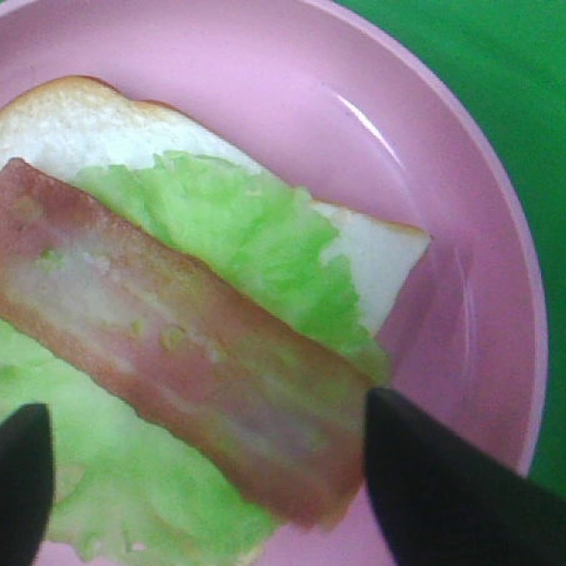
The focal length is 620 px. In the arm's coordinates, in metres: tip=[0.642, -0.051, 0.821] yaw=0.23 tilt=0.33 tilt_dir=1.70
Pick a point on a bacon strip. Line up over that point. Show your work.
Bacon strip: at (122, 306)
Spot straight below the gripper: (188, 384)
Gap right in the image ≈ -0.019 m
Gap up in the image ≈ 0.021 m
Image right, in the arm's axes = (cos(yaw), sin(yaw)) = (cos(0.23), sin(0.23)) = (0.974, 0.228)
Image up, in the arm's axes = (-sin(yaw), cos(yaw)) = (-0.228, 0.974)
Move = gap right × image right + gap up × image up = -0.019 × (0.974, 0.228) + 0.021 × (-0.228, 0.974) = (-0.023, 0.016) m
Target = tip + move = (0.642, -0.051) + (-0.023, 0.016) = (0.619, -0.035) m
Length of the move = √((-0.023)² + 0.016²) = 0.028 m
Lined up before the move (within 0.02 m)? 0.028 ≥ 0.02, so no
